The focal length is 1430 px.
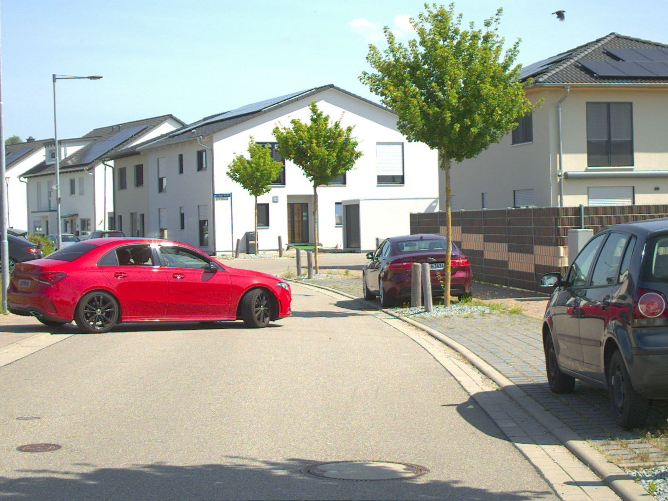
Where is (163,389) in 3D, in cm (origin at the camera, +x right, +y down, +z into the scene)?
(-160, 129, 1340)

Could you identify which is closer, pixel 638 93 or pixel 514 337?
pixel 514 337

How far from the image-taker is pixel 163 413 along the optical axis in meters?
11.6

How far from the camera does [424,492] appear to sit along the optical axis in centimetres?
807

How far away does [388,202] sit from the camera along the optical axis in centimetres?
6918

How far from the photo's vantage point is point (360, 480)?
8.54 m

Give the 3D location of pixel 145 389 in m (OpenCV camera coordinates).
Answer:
(-1.77, 1.29, 13.41)

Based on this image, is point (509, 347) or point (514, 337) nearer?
point (509, 347)

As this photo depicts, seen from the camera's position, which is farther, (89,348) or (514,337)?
(514,337)

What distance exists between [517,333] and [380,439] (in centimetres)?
1031

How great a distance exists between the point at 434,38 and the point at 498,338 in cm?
821

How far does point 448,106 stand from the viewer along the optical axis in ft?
83.6

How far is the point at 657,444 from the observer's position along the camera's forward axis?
9487 millimetres

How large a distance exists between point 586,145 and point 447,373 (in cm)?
3222

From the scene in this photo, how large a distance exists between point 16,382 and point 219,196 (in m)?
58.7

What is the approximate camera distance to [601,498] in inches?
314

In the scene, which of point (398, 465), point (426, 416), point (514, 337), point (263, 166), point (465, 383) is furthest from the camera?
point (263, 166)

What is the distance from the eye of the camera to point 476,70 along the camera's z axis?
2607cm

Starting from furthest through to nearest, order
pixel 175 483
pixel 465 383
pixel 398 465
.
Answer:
1. pixel 465 383
2. pixel 398 465
3. pixel 175 483

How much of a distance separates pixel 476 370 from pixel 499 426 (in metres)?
4.67

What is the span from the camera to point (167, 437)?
10.2 meters

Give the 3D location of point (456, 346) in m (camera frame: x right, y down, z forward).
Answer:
(1.62, 1.26, 18.89)

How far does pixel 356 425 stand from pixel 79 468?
2.67 meters
